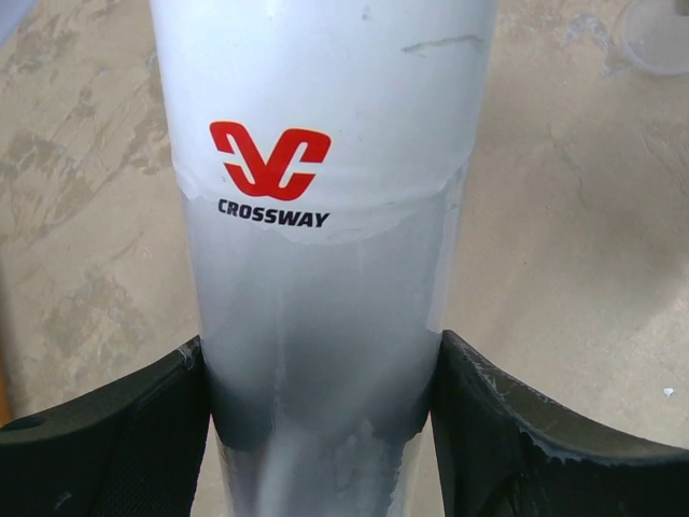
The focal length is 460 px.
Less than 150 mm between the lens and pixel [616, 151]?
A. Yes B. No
B. No
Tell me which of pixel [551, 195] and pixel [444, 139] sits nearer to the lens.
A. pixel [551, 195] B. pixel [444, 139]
B. pixel [444, 139]
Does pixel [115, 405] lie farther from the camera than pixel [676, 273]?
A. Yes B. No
B. No
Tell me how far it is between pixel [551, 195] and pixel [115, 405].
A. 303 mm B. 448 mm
A. 303 mm
